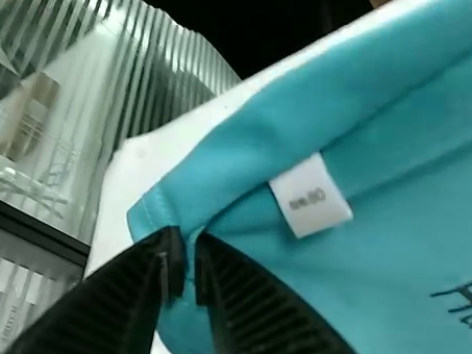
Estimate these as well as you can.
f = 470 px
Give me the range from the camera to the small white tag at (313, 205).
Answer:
134 millimetres
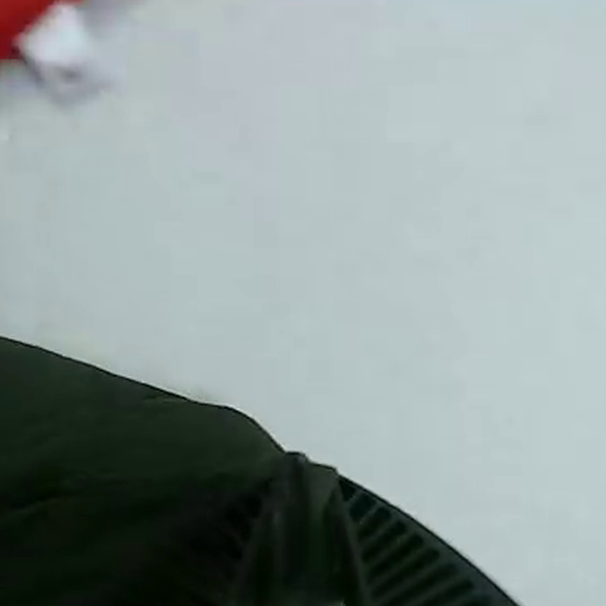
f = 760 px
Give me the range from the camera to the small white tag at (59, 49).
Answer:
173 millimetres
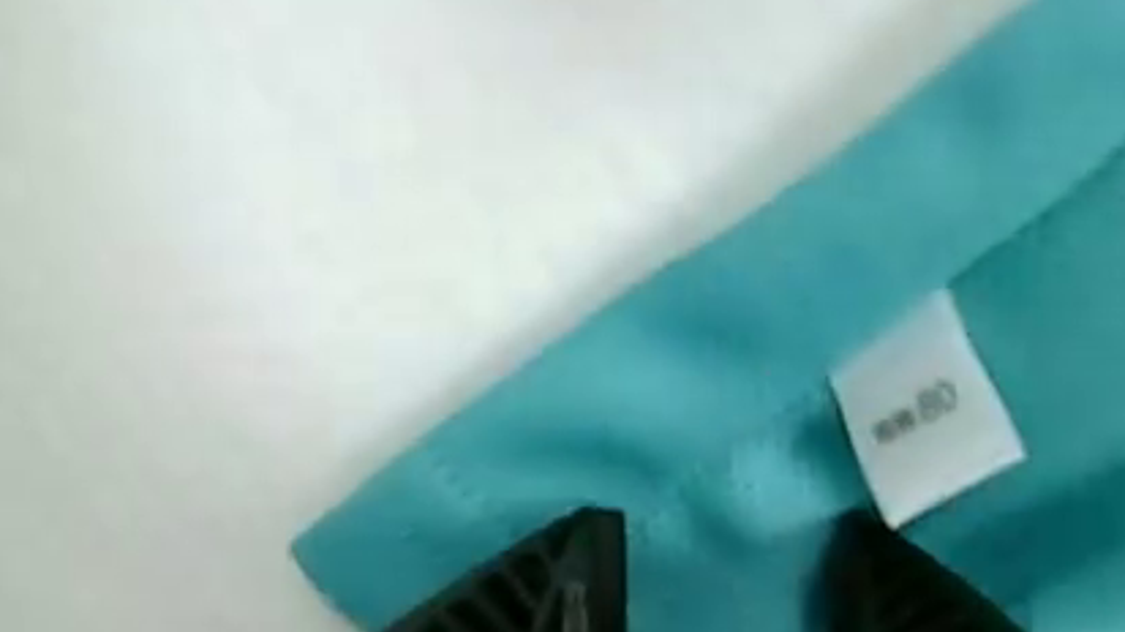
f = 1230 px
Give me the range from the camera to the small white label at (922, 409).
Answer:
126 millimetres
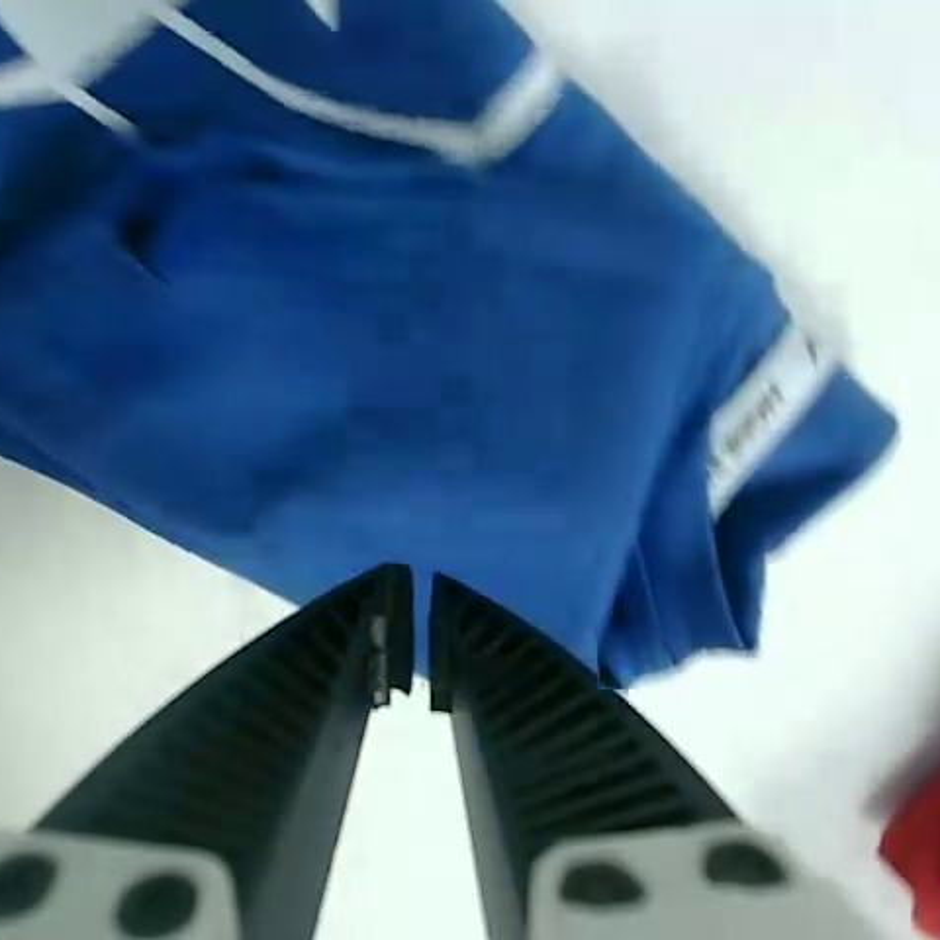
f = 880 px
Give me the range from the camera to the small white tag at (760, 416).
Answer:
152 millimetres
